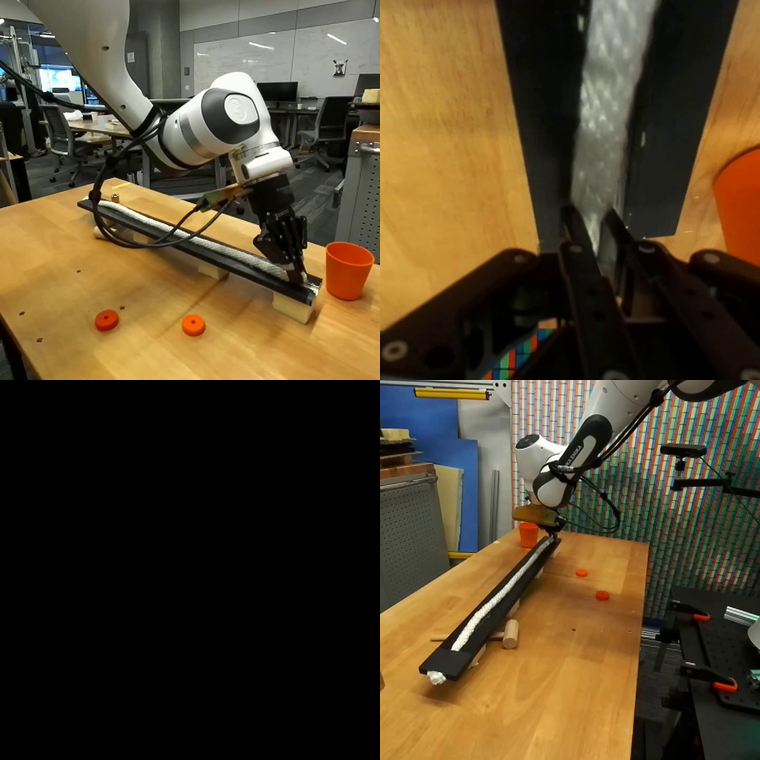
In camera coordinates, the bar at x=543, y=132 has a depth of 14.5 centimeters.
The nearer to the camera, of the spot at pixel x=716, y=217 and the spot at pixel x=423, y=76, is the spot at pixel x=423, y=76.
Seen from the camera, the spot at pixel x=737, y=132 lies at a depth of 23.3 centimeters.
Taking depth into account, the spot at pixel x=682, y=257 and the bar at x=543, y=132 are 23.1 centimeters apart.
